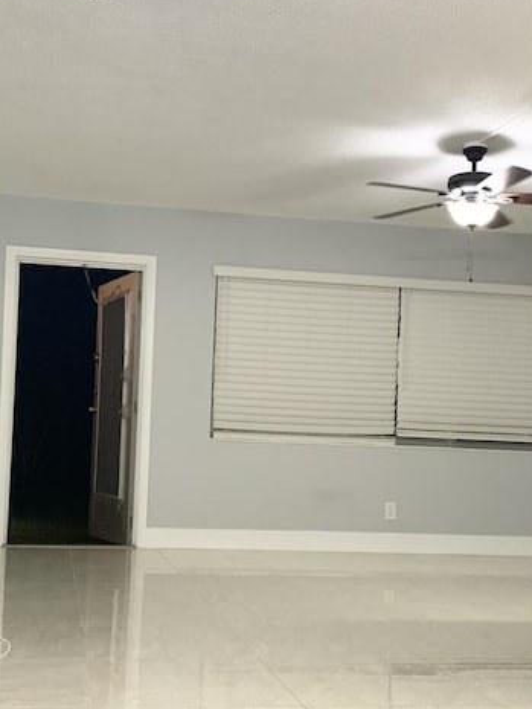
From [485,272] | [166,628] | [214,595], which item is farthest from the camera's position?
[485,272]

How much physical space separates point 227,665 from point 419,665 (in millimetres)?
658

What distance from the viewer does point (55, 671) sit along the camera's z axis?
118 inches

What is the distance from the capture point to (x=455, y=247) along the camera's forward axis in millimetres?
7463

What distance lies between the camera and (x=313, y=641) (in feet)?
12.1

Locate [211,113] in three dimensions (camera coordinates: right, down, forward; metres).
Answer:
(-0.28, -1.23, 5.08)

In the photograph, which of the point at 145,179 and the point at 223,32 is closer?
the point at 223,32

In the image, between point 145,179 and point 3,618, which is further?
point 145,179

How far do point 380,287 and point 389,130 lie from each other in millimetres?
2177

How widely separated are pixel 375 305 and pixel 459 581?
2.39m

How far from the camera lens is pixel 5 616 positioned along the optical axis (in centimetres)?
394

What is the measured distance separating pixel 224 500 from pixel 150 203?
7.05 ft

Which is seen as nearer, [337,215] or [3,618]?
[3,618]

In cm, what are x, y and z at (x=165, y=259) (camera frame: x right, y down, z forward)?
(-72, -67, 700)

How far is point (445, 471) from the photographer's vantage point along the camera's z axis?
7265 millimetres

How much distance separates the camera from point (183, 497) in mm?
6846

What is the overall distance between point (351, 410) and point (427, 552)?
116cm

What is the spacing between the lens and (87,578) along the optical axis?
16.9 ft

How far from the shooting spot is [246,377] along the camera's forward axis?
23.1 feet

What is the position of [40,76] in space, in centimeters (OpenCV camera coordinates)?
(-105, -129, 462)

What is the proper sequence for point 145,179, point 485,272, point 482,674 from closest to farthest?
point 482,674 < point 145,179 < point 485,272

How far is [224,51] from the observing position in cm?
429

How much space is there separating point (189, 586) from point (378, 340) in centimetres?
292
